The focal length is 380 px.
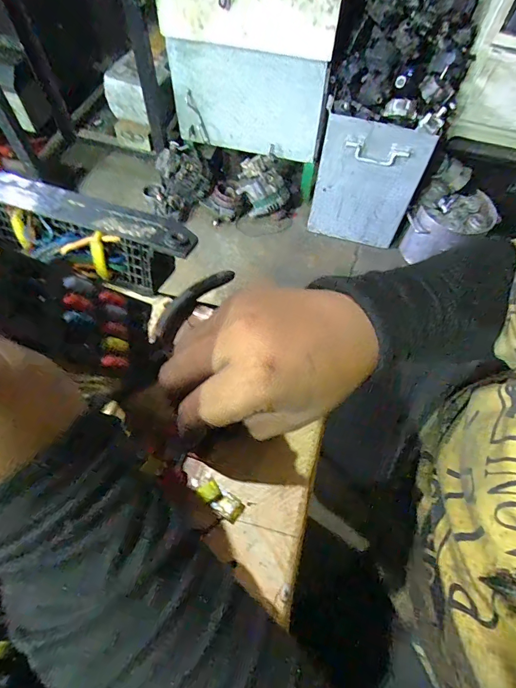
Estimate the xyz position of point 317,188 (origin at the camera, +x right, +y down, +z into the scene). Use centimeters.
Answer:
(20.1, -52.3, 127.1)

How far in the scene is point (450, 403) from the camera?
0.368 meters

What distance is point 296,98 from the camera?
1.172 metres

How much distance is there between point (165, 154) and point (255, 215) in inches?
14.79

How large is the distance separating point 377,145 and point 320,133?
27.3 centimetres

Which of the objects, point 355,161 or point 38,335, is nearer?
point 38,335

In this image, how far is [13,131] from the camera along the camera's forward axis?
1.249m

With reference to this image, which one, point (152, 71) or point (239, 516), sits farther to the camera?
point (152, 71)

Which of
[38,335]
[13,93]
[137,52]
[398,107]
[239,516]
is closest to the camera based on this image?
[38,335]

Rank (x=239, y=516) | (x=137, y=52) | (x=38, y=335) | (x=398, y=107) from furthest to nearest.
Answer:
(x=137, y=52), (x=398, y=107), (x=239, y=516), (x=38, y=335)

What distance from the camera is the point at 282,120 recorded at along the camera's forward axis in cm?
125.3

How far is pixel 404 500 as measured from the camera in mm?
415

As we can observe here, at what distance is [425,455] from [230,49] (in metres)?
1.222

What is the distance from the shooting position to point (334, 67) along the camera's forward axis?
3.471 ft

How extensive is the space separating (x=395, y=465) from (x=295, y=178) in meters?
1.229

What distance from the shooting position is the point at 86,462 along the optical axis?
128mm

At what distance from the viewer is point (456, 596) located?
0.242 m

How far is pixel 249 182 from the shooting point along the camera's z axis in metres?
1.349

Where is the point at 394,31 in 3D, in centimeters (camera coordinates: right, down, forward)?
(36.4, -83.1, 98.6)

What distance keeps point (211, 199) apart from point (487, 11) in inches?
37.15

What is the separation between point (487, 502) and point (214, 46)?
51.39 inches

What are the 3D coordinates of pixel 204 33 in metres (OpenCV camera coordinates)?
(-0.150, -0.874, 1.058)

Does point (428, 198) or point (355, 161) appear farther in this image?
point (428, 198)
